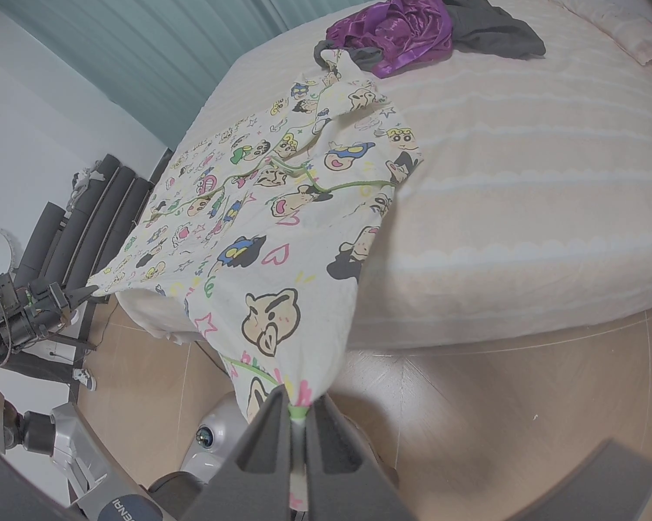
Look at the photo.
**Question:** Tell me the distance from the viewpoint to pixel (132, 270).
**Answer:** 29.8 cm or so.

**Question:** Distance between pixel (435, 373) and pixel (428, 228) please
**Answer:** Roughly 47.0 cm.

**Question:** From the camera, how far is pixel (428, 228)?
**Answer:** It's 20.6 cm away.

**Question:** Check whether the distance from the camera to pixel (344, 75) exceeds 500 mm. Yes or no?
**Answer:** no

